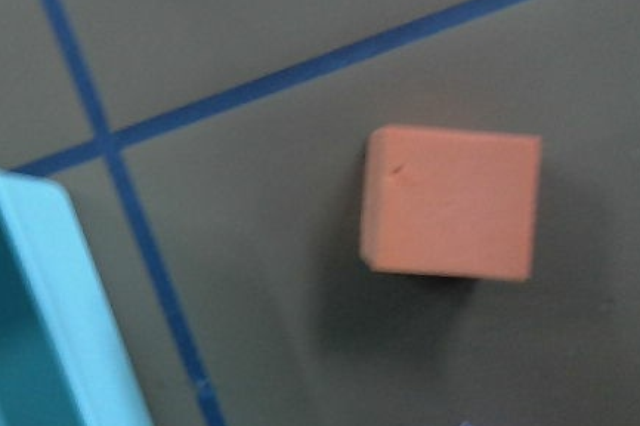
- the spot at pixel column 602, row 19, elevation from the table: 0 millimetres
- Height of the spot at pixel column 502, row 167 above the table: 59 millimetres
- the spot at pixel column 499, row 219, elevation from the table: 59 millimetres
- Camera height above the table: 349 millimetres
